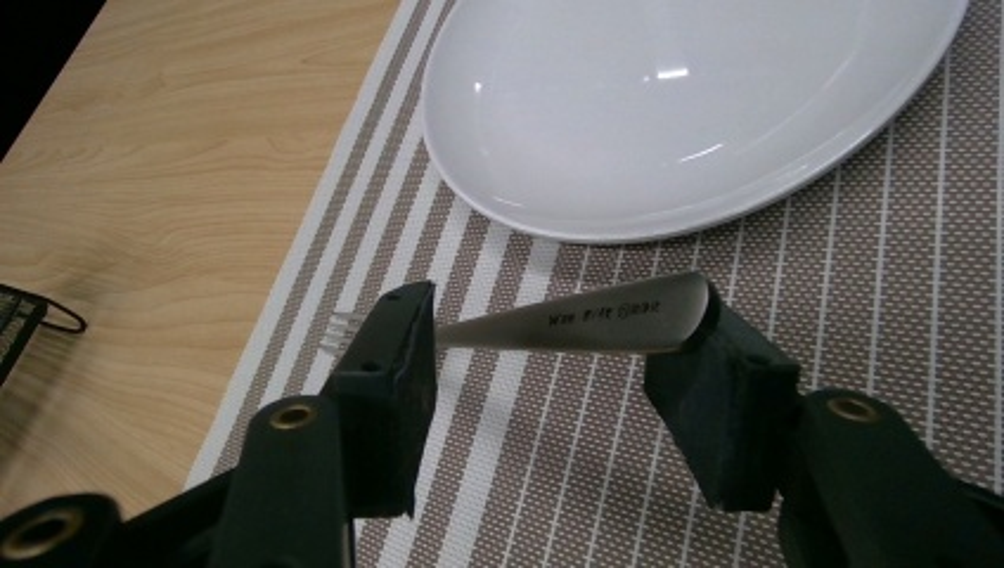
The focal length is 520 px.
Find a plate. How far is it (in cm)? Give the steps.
Pixel: (687, 107)
Opposite edges: (422, 121), (886, 121)
Size in the image = 886 - 422 = 464 px
Actual size ~ 17.0 cm
Distance = focal length * actual size / size in the image = 520 * 17.0 / 464 = 19.1 cm
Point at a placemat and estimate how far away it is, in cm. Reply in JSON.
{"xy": [569, 472], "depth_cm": 16.5}
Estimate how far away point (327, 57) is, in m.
0.328
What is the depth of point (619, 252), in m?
0.187
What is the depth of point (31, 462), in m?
0.295
